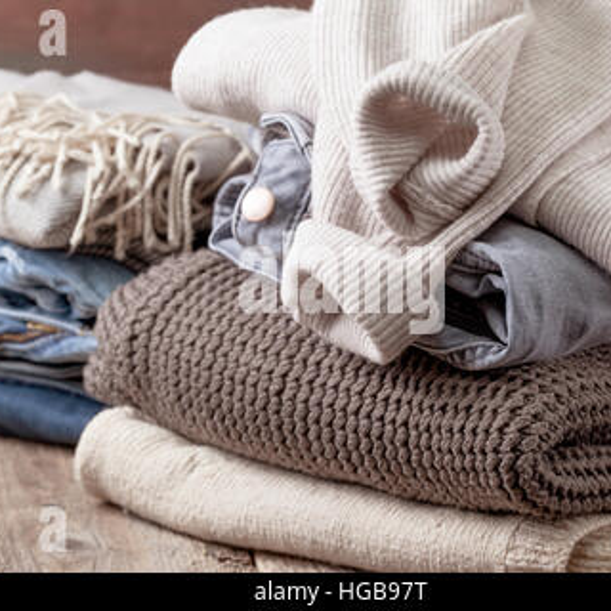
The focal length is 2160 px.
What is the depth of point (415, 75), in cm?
103.9
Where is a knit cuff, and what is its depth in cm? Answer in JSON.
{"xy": [422, 147], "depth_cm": 107.0}
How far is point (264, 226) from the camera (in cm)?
118.1
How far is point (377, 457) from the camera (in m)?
1.10
